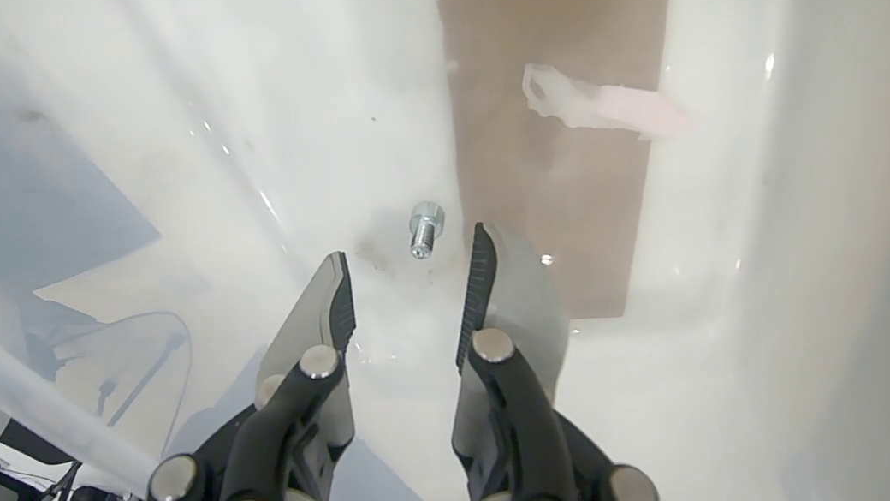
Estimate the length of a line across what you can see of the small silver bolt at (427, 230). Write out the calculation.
Actual size ≈ 2.2 cm
Edge pixels: (427, 201), (427, 259)
Size in pixels = 259 - 201 = 58 px
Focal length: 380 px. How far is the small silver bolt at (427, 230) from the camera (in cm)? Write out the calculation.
Distance = focal length × actual size / size in pixels = 380 × 2.2 / 58 = 14.4 cm
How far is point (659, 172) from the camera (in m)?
0.13
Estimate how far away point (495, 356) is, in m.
0.08
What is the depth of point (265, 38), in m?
0.11
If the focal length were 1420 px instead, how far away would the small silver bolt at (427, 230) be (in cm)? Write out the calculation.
Distance = focal length × actual size / size in pixels = 1420 × 2.2 / 58 = 53.9 cm
